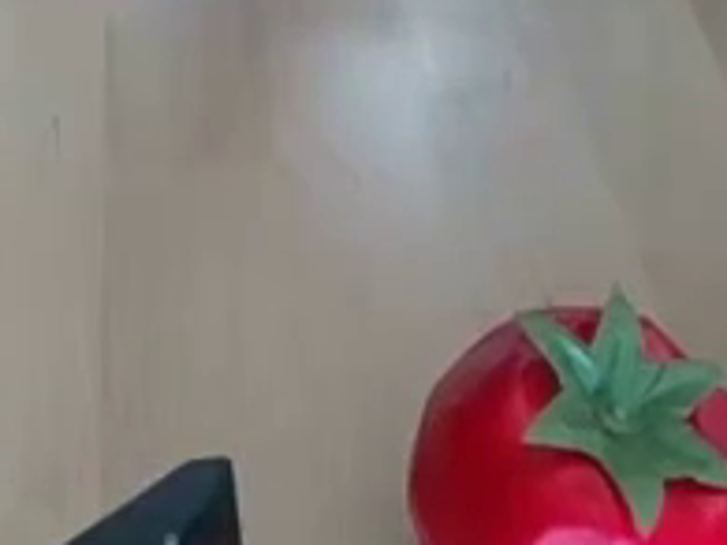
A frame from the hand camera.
**Distance from camera to the surface at (598,13) minus distance to the surface at (98,255): what is it? No need to be exact.**
75 millimeters.

**Distance from camera to the surface at (192,128) minus distance to the surface at (221,311): what is it? No need to be exact.**
46 millimeters.

**Camera distance of the surface at (292,341)? No need to be exact.**
302 millimeters.

